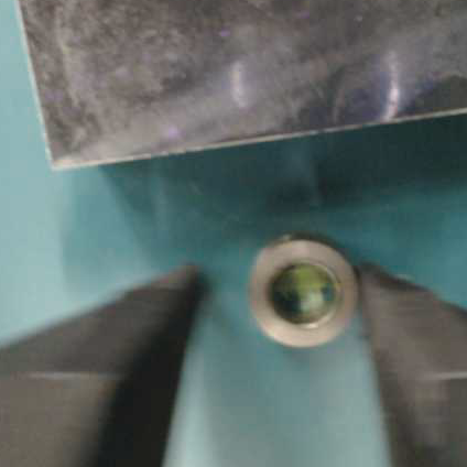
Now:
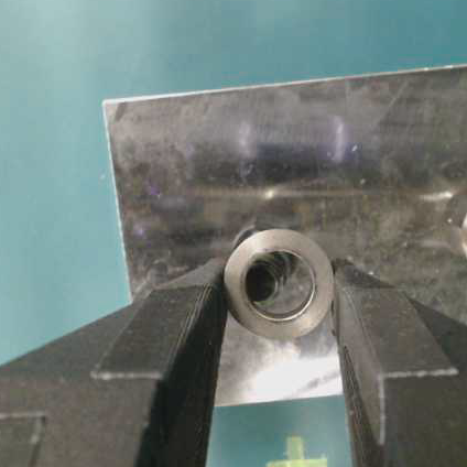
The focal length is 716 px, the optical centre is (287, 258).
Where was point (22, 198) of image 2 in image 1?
out of view
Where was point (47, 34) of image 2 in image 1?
out of view
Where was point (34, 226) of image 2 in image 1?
out of view
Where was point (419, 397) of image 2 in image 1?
on the gripper
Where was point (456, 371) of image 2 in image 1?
on the gripper
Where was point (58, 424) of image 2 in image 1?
on the gripper
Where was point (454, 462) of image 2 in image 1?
on the gripper
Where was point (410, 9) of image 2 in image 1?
out of view
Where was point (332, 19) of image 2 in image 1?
out of view
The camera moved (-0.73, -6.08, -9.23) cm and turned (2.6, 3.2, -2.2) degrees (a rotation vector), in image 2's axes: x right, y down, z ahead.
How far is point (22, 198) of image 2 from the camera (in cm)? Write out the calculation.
Match in image 1: out of view, so can't triangulate
Depth by eye ≈ 23.4 cm
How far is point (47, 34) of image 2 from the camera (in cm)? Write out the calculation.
Match in image 1: out of view, so can't triangulate
Depth by eye ≈ 22.4 cm
